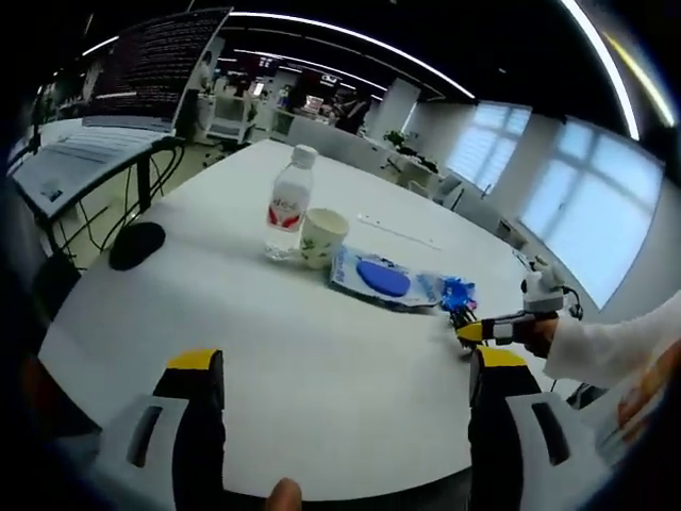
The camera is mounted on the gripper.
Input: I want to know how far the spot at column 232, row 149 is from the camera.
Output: 2164 mm
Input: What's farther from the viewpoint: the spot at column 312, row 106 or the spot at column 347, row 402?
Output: The spot at column 312, row 106
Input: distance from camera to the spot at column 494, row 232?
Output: 1555 mm
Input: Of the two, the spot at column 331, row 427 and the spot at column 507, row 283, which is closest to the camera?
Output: The spot at column 331, row 427
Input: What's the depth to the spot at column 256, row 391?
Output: 181 mm
